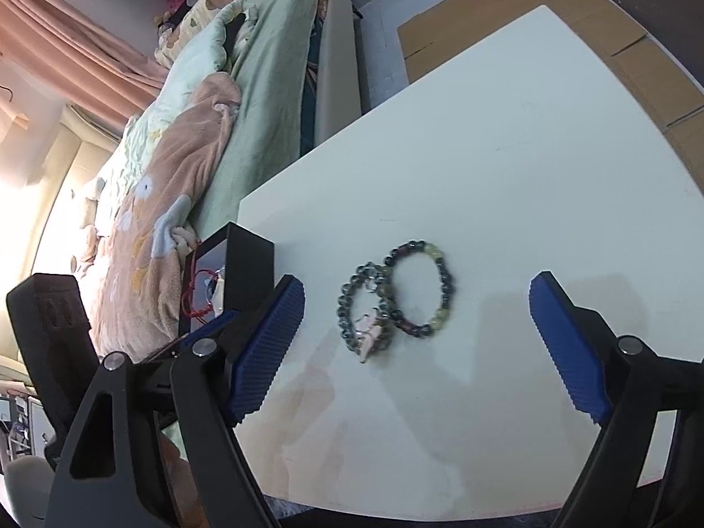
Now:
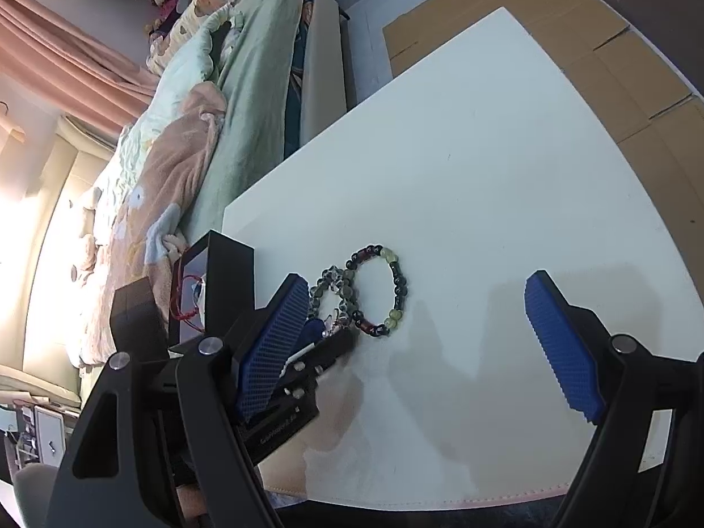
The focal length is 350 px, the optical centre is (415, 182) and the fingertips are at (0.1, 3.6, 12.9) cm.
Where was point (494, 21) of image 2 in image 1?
[535, 18]
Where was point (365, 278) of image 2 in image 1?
[405, 275]
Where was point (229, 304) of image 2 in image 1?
[248, 301]
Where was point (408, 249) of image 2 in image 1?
[455, 245]
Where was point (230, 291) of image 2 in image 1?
[249, 287]
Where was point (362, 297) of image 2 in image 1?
[402, 295]
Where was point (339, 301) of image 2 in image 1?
[378, 300]
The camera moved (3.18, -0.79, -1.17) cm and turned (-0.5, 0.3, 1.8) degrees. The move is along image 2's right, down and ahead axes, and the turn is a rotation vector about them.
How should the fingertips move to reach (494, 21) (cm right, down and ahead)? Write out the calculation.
In image 1: (535, 18)
Lens distortion: too large to triangulate
Depth ≈ 29.5 cm
Right of the camera ≈ 7.4 cm
Down from the camera ≈ -15.0 cm
Offset = (right, down, depth) − fingertips = (7.4, -15.0, 29.5) − (0.1, 3.6, 12.9) = (7.3, -18.6, 16.6) cm
Would closing now pinch that exact spot? no
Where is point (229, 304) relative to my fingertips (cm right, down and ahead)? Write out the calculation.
In image 1: (248, 301)
Lens distortion: too large to triangulate
Depth ≈ 29.2 cm
Right of the camera ≈ -18.2 cm
Down from the camera ≈ 12.0 cm
Offset = (right, down, depth) − fingertips = (-18.2, 12.0, 29.2) − (0.1, 3.6, 12.9) = (-18.3, 8.4, 16.3) cm
Would closing now pinch that exact spot? no
